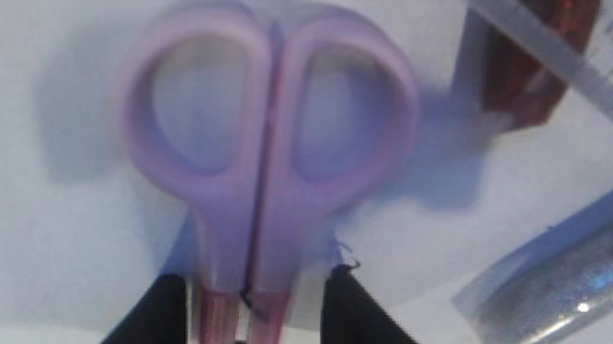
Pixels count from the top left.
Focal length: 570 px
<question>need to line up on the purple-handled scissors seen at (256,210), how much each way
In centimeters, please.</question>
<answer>0.0cm right / 2.6cm up</answer>
